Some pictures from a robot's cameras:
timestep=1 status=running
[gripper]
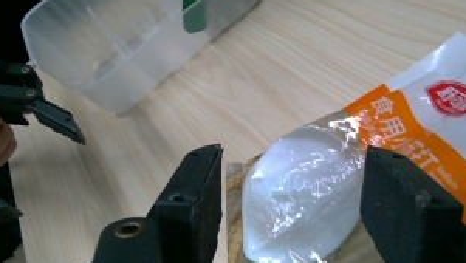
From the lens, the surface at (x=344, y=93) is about 26.2 cm away.
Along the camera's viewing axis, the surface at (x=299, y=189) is 19.2 cm out.
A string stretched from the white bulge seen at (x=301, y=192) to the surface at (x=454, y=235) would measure 12.5 cm.
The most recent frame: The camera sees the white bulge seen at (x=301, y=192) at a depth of 19.0 cm.
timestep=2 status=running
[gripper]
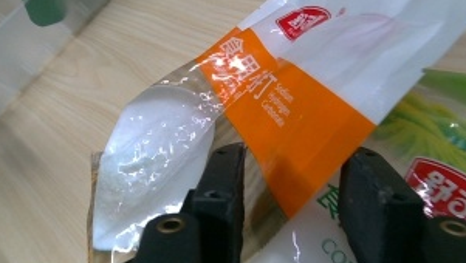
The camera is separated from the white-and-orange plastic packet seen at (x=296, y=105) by 12.1 cm.
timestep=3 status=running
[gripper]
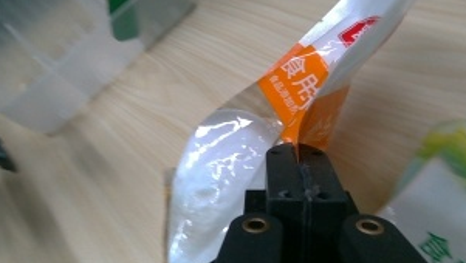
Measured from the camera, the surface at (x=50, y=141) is 34.4 cm away.
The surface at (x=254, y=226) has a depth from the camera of 7.3 cm.
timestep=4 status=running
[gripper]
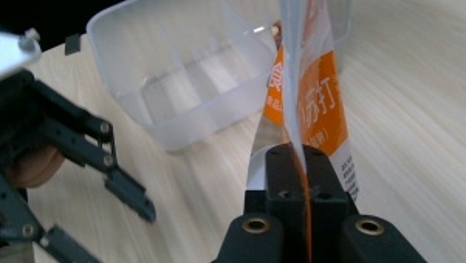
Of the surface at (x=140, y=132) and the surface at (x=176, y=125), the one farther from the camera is the surface at (x=140, y=132).
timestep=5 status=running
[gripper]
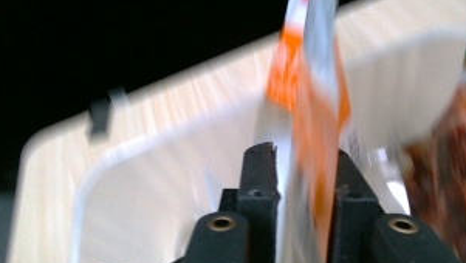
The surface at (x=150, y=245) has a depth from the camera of 22.8 cm.
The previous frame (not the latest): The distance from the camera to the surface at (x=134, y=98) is 37.5 cm.
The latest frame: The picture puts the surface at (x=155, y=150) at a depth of 19.7 cm.
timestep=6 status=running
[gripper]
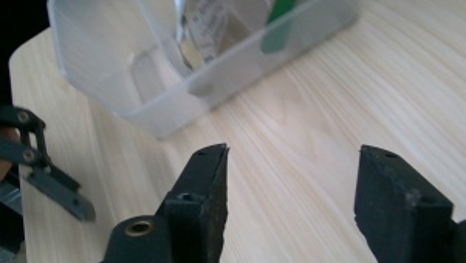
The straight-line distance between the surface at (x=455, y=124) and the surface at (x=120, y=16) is 30.5 cm.
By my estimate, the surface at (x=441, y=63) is 23.7 cm from the camera.
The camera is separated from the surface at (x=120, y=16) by 33.9 cm.
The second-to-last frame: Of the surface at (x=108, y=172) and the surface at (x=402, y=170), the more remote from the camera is the surface at (x=402, y=170).
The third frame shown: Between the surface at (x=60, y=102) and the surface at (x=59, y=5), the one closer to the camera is the surface at (x=60, y=102).
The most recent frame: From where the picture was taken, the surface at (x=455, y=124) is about 21.0 cm away.
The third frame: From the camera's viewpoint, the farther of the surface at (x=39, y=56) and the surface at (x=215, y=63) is the surface at (x=39, y=56).
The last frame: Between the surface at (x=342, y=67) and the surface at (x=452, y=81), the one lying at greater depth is the surface at (x=342, y=67).
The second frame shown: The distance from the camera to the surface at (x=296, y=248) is 10.4 cm.
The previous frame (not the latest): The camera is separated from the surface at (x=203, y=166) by 21.6 cm.
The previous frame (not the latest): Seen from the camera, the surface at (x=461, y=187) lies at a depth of 15.6 cm.
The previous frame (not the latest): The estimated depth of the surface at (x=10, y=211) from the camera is 122.5 cm.
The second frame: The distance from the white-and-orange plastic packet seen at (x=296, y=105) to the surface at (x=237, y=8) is 16.2 cm.
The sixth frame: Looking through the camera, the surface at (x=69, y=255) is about 27.2 cm away.
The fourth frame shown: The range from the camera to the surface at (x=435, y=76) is 32.9 cm.
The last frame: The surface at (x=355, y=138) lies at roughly 23.2 cm from the camera.
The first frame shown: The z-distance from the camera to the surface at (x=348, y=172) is 18.6 cm.
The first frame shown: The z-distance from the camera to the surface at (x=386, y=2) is 29.8 cm.
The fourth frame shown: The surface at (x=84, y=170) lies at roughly 35.3 cm from the camera.
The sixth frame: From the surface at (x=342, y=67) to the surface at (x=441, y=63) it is 7.2 cm.
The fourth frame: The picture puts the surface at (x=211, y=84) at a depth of 39.3 cm.
